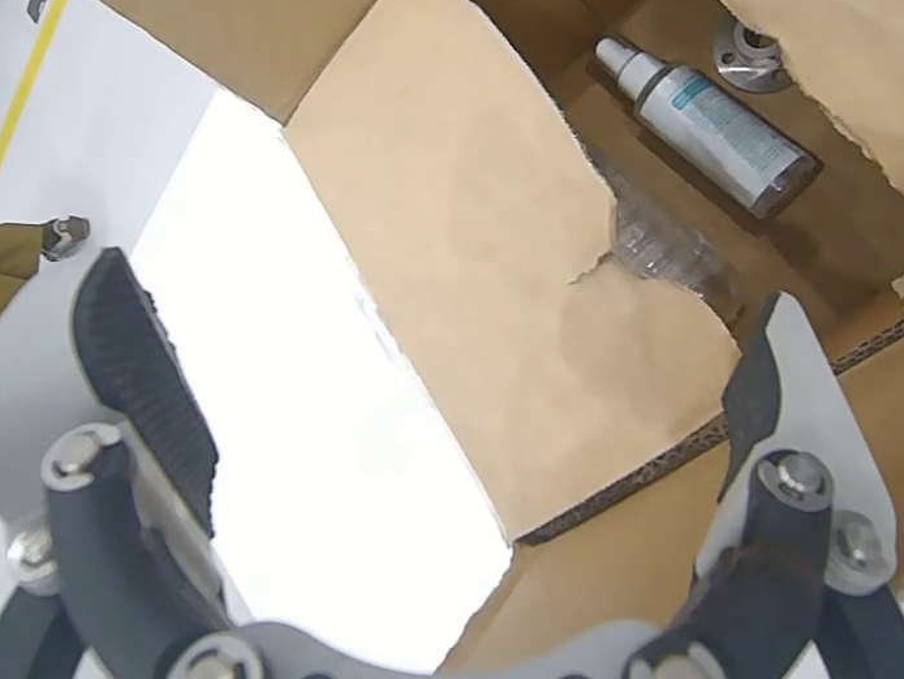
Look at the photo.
Question: Judging by the image, how wide do you think the grey spray bottle @ (706, 128) is?
Answer: 40mm

Question: Judging from the image, how far is the small metal flange @ (750, 54) from the grey spray bottle @ (706, 128)?
Answer: 53mm

Question: The grey spray bottle @ (706, 128) — real length?
Answer: 143mm

Question: Where along the depth axis is the small metal flange @ (750, 54), counting from the camera?
Answer: 341mm

